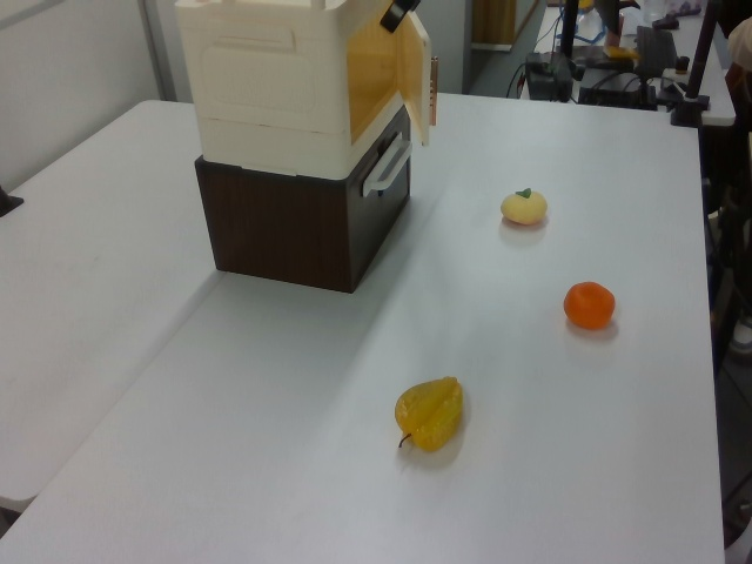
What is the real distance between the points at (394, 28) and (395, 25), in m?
0.005
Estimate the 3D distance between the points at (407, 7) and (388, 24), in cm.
4.4
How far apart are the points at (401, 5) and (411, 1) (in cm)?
1.4
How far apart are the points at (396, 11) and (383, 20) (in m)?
0.02
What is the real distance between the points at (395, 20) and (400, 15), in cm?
0.9
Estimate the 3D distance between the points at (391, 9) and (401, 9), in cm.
1.2
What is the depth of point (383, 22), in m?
0.91
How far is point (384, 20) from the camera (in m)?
0.90
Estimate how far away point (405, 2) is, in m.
0.86
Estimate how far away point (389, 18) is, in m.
0.90
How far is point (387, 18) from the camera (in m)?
0.90
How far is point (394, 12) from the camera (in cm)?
89.2
